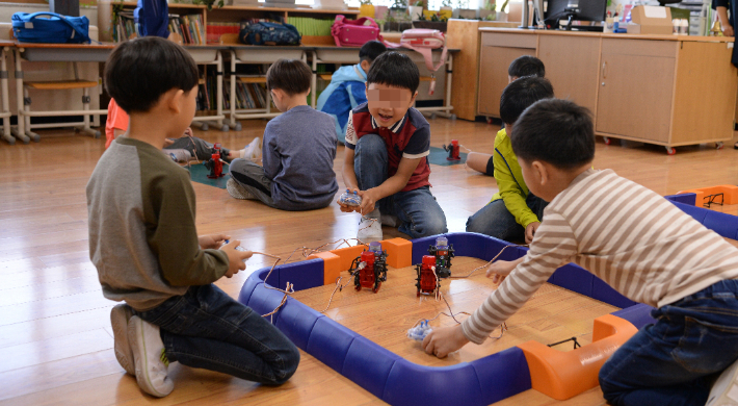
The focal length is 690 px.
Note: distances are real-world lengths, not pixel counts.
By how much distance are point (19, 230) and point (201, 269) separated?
161cm

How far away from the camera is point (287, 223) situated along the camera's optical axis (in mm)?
2885

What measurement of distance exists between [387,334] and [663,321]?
0.69 meters

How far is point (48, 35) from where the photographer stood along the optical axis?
4.57 metres

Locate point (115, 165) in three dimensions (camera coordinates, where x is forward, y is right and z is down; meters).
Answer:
(1.37, -0.50, -0.08)

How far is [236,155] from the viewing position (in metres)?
4.08

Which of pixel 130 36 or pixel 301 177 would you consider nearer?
pixel 301 177

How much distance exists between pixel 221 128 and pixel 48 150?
4.63ft

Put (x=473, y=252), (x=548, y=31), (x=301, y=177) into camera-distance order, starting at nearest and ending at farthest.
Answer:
(x=473, y=252)
(x=301, y=177)
(x=548, y=31)

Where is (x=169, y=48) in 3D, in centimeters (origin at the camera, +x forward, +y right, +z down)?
(141, -41, -32)

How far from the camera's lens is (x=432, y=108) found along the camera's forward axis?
646cm

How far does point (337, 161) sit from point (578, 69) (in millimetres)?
2247

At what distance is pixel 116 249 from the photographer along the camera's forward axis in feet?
4.50

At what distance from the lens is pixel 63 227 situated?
272cm

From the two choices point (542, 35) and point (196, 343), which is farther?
point (542, 35)

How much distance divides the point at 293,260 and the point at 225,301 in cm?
87

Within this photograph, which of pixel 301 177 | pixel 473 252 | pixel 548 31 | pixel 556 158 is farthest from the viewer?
pixel 548 31

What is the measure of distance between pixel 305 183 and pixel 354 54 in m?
3.13

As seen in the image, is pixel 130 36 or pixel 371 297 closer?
pixel 371 297

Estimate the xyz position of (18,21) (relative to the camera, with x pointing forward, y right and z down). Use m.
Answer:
(4.48, -2.28, -1.18)

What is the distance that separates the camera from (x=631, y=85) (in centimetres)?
500

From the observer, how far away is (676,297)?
4.29 feet

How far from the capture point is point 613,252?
1370 millimetres
